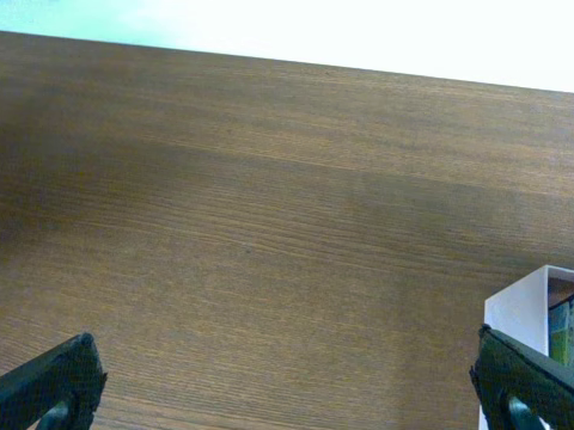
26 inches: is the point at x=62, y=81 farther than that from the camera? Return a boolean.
False
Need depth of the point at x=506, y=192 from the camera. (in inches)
15.2 inches.
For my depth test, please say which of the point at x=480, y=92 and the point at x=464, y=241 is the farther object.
The point at x=480, y=92.
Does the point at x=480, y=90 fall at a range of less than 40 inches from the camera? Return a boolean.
True
